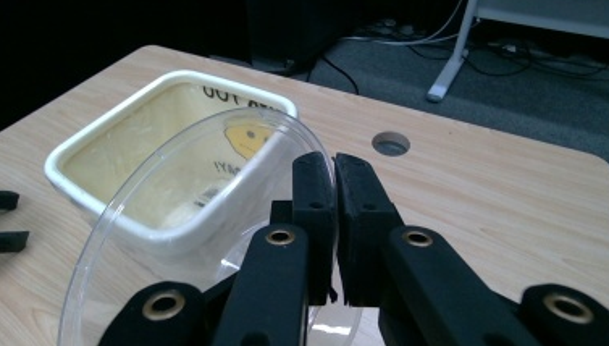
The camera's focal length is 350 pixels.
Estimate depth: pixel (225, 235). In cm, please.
17.3 cm or so.
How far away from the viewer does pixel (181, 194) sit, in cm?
18.5 cm.
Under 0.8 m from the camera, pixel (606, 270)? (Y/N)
Y
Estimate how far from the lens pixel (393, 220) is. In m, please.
Looks like 0.078 m.
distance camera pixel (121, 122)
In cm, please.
Around 31.0 cm.
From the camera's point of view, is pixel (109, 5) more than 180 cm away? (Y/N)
N
